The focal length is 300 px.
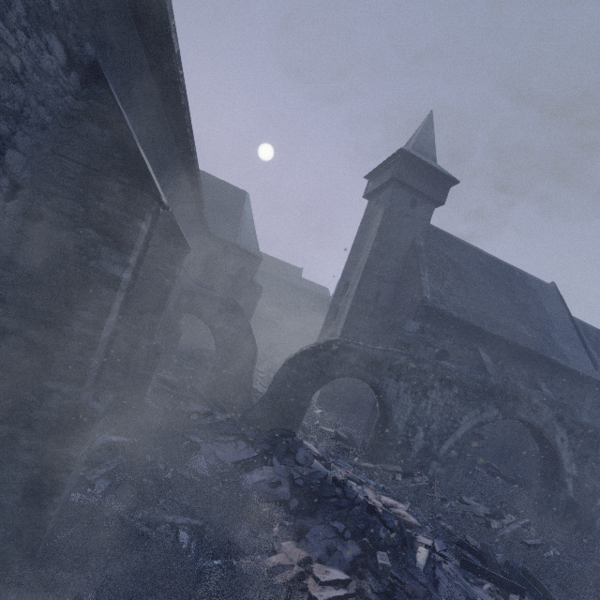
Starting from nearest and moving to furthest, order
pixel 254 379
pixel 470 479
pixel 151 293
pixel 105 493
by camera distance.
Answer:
pixel 105 493 < pixel 151 293 < pixel 470 479 < pixel 254 379

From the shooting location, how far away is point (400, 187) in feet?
58.1

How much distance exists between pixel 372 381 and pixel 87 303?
9.01 metres

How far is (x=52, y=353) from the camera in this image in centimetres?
362

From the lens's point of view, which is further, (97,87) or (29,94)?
(97,87)

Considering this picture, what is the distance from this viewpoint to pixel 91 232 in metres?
3.66

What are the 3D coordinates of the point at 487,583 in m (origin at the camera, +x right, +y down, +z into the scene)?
(4.08, 6.16, 6.52)

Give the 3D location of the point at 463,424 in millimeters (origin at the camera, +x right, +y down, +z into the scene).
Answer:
(6088, 4623, 11164)

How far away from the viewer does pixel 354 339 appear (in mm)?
17000

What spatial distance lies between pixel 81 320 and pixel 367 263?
49.9ft

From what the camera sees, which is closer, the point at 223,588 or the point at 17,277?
the point at 17,277

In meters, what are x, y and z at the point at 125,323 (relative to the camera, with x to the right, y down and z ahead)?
(-4.47, 0.61, 7.68)

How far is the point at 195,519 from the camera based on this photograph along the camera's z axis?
5.33 metres

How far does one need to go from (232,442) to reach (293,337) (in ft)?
93.8

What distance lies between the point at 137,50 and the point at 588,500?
19.7 metres

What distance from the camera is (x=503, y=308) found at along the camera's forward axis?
59.0ft

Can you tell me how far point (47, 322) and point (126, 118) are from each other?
107 inches

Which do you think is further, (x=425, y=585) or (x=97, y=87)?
(x=425, y=585)

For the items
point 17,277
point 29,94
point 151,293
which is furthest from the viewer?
point 151,293

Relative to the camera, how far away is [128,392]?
7.74 m

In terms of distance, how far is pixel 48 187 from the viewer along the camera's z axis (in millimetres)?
3537

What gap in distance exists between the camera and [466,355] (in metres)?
16.0

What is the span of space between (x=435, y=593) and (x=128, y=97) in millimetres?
9838
